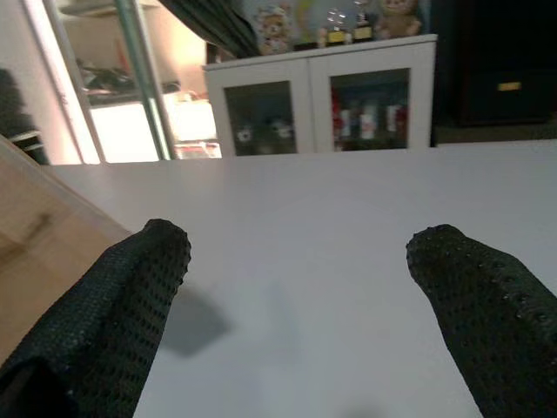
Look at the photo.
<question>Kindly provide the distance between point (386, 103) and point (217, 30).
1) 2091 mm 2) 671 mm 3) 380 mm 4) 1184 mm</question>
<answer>2)</answer>
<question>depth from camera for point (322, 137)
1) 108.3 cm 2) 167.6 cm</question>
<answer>1)</answer>
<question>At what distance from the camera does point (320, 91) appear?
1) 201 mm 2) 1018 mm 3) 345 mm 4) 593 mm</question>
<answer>2)</answer>
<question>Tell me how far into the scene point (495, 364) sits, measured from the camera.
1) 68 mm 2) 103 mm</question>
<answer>1)</answer>
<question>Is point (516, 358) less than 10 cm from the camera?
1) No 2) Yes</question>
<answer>2)</answer>
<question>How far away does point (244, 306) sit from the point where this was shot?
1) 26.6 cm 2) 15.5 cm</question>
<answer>1)</answer>
